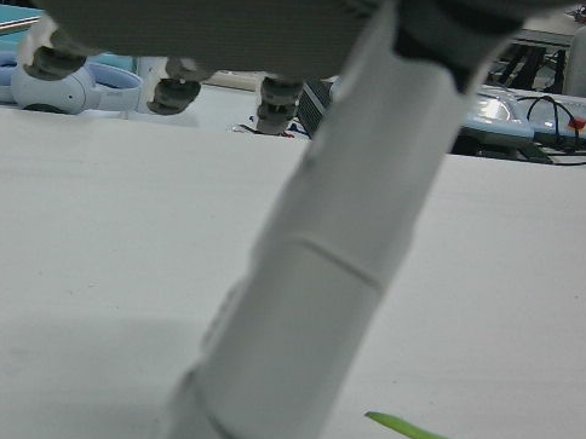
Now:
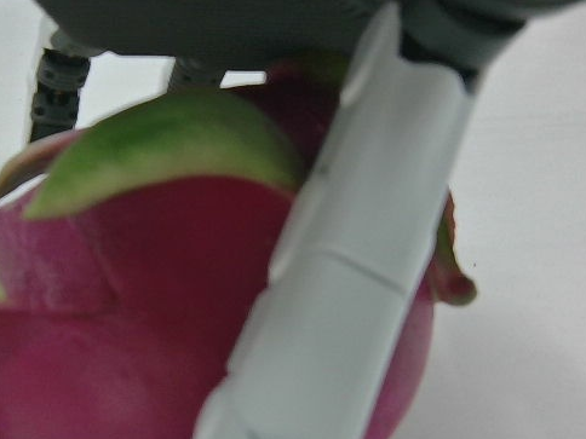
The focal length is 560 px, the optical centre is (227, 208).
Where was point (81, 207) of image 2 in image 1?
out of view
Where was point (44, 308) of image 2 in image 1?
out of view
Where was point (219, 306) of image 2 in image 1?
out of view
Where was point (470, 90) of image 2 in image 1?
on the gripper
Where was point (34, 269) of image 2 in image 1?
out of view
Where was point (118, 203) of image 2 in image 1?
out of view
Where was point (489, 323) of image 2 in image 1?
out of view
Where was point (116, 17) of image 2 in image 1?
on the gripper
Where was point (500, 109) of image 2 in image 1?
out of view
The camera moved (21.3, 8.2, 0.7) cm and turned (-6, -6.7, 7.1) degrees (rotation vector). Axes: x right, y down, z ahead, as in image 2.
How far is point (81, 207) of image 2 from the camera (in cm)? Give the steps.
Match in image 1: out of view, so can't triangulate
Depth by eye ≈ 8.7 cm
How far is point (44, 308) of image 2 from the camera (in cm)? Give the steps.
Match in image 1: out of view, so can't triangulate
Depth by eye ≈ 8.8 cm
